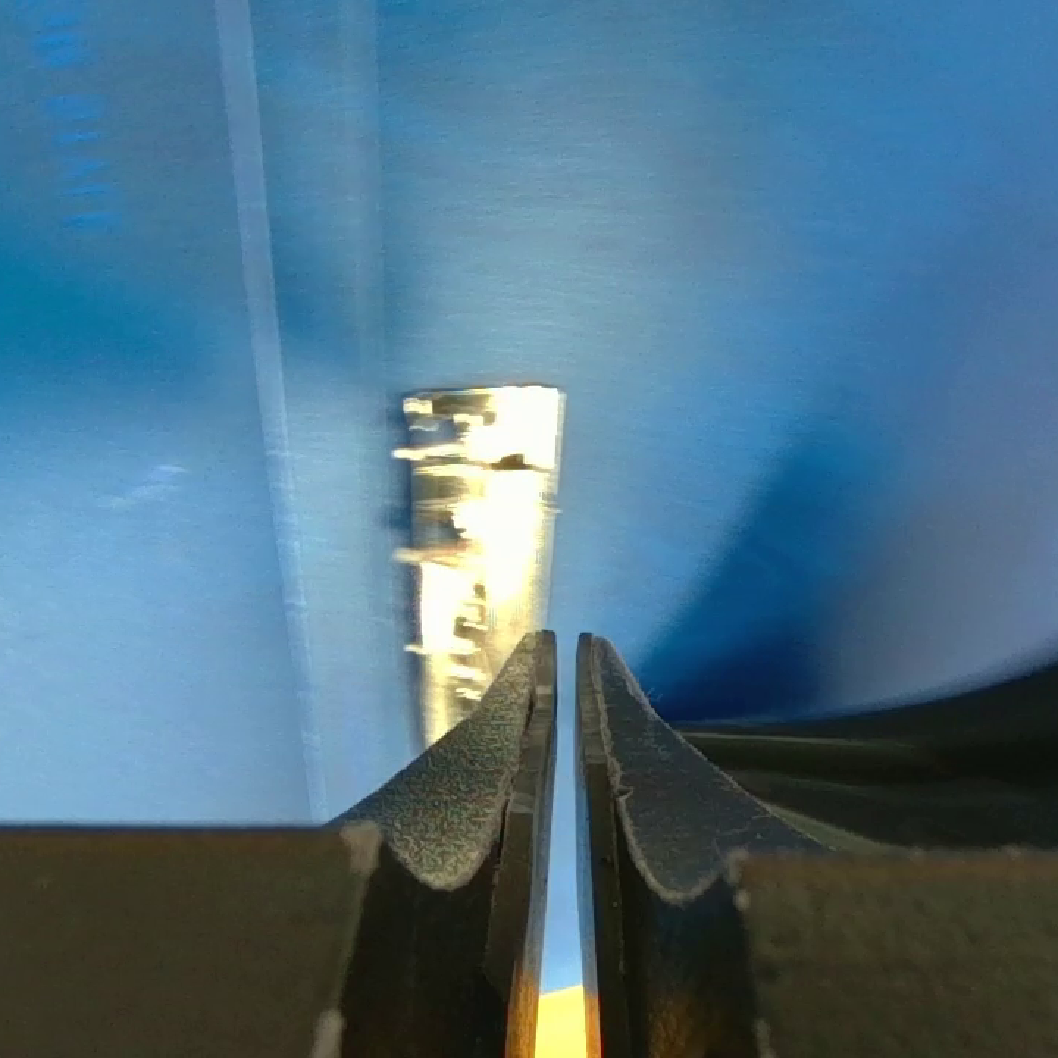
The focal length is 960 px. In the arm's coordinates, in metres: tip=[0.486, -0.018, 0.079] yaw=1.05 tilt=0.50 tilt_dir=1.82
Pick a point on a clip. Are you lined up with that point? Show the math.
Clip: pixel (478, 519)
Spot straight below the gripper: (459, 486)
Error right in the picture ≈ 0.004 m
Error up in the picture ≈ -0.009 m
Picture right, in the arm's axes = (cos(yaw), sin(yaw)) = (cos(1.05), sin(1.05)) = (0.498, 0.867)
Picture up, in the arm's axes = (-sin(yaw), cos(yaw)) = (-0.867, 0.498)
Move = error right · picture right + error up · picture up = 0.004 · (0.498, 0.867) + (-0.009) · (-0.867, 0.498) = (0.010, -0.001) m
Goal = tip + move = (0.486, -0.018) + (0.010, -0.001) = (0.496, -0.019) m
Distance to move = √(0.010² + (-0.001)²) = 0.010 m
Lined up (within 0.02 m)? 0.010 < 0.02, so yes
